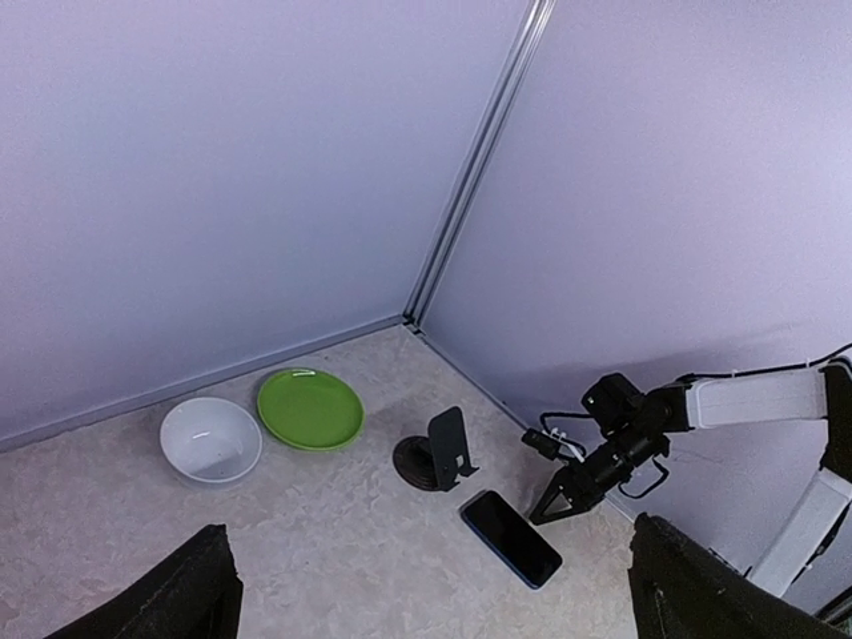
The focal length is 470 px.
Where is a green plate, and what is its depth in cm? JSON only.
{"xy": [309, 409], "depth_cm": 63.8}
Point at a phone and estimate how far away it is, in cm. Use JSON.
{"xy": [509, 537], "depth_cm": 57.2}
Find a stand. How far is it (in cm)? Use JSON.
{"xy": [442, 454], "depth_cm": 58.7}
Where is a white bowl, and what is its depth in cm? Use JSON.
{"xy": [208, 441], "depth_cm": 50.8}
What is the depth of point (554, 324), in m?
0.788
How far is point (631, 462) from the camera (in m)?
0.551
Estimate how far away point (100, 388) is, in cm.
50.0
